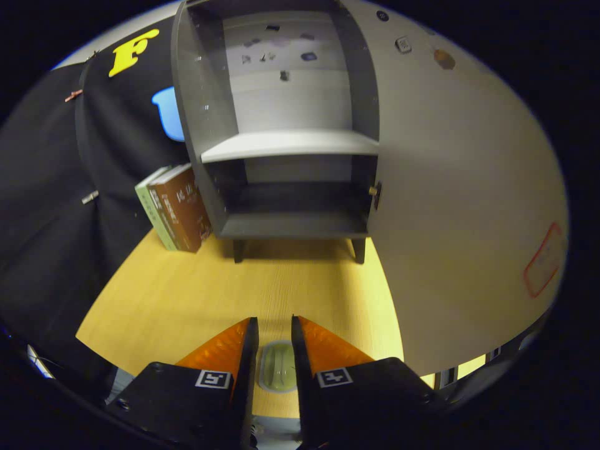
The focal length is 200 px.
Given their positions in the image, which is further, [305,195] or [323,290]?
[305,195]

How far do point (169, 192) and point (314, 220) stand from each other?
373 millimetres

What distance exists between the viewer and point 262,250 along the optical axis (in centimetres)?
56.1

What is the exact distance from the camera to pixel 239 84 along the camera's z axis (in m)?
0.45

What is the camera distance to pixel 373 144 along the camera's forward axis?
0.35 metres

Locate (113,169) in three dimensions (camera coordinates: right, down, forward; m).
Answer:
(-0.864, -0.323, 0.631)

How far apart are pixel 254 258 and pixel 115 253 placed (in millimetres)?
905

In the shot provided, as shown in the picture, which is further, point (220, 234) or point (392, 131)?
point (220, 234)

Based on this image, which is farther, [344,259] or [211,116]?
[344,259]

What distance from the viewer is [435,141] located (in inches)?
6.78

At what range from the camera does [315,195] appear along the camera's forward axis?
58.5 centimetres

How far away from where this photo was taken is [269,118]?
531 millimetres

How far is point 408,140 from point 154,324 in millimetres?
667

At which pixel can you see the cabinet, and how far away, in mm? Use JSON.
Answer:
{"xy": [282, 124], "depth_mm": 544}

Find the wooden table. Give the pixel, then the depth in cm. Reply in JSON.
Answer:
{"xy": [169, 294], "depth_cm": 43.2}

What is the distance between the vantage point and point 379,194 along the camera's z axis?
0.37m

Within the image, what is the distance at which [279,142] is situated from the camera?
0.39 meters

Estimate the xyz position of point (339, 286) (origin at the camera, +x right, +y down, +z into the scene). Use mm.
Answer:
(96, 163, 454)

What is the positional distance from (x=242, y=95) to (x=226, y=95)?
62 mm
